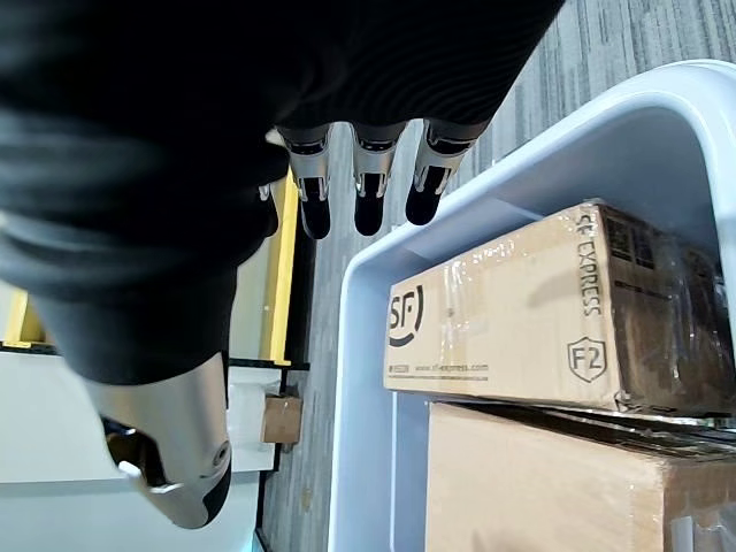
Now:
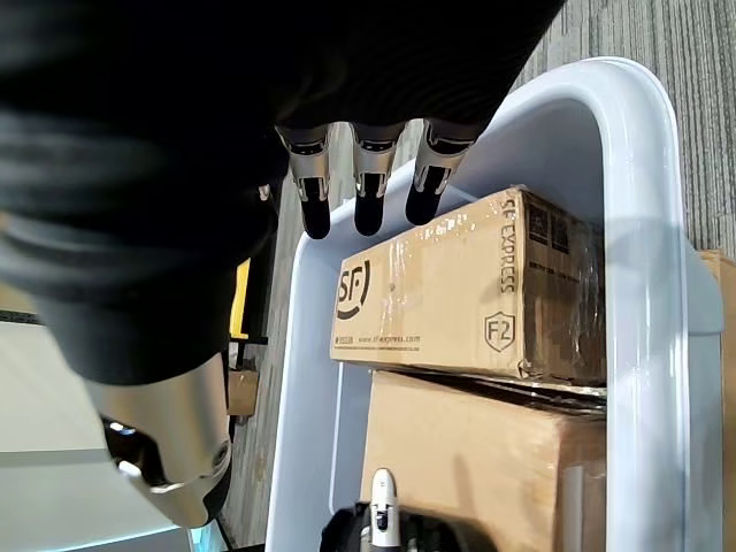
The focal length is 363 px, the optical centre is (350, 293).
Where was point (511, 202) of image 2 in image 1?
[586, 218]
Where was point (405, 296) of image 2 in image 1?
[466, 321]
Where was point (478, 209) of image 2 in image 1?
[548, 227]
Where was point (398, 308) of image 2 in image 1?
[459, 335]
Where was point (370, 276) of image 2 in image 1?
[424, 301]
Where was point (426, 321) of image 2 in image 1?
[493, 348]
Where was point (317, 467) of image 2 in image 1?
[376, 504]
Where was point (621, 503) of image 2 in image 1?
out of view
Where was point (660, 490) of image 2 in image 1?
out of view
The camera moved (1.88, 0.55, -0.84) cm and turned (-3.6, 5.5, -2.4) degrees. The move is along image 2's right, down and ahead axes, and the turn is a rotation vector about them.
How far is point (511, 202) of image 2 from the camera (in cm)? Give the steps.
Same point in image 1: (586, 218)
Lens distortion: small
Without the rotation = (586, 218) rotated by (3.6, -5.5, 2.4) degrees = (545, 208)
Parallax in x = 545 − 511 = 34 px
Pixels from centre = 545 − 350 = 195 px
Depth = (focal length × move right − pixels from centre × move ahead) / parallax = (363 × 1.88 − 195 × (-0.84)) / 34 = (682.44 − (-163.8)) / 34 = 846.24 / 34 = 24.9 cm
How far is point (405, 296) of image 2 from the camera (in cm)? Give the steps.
Same point in image 1: (466, 321)
Lens distortion: small
Without the rotation = (466, 321) rotated by (3.6, -5.5, 2.4) degrees = (428, 302)
Parallax in x = 428 − 405 = 23 px
Pixels from centre = 428 − 350 = 78 px
Depth = (focal length × move right − pixels from centre × move ahead) / parallax = (363 × 1.88 − 78 × (-0.84)) / 23 = (682.44 − (-65.52)) / 23 = 747.96 / 23 = 32.5 cm
